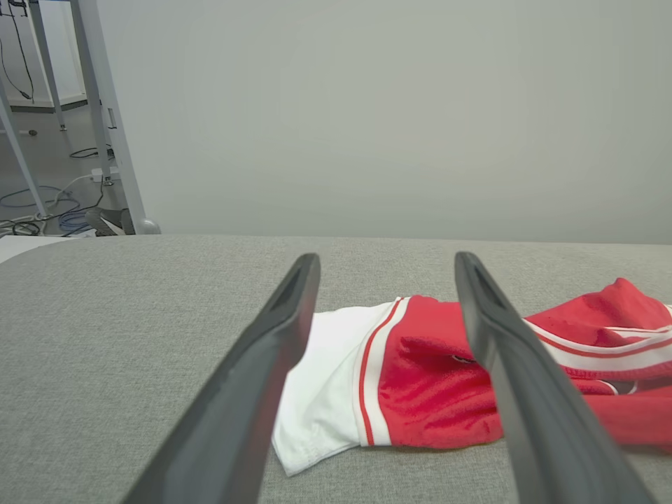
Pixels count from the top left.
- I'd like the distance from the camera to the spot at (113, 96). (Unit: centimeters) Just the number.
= 59.7
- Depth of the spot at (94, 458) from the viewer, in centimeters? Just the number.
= 20.9
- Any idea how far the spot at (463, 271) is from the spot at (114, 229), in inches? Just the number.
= 36.8
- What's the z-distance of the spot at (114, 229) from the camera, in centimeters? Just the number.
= 84.6
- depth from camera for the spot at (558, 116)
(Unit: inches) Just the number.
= 21.8
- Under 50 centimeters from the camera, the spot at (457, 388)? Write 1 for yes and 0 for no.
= 1
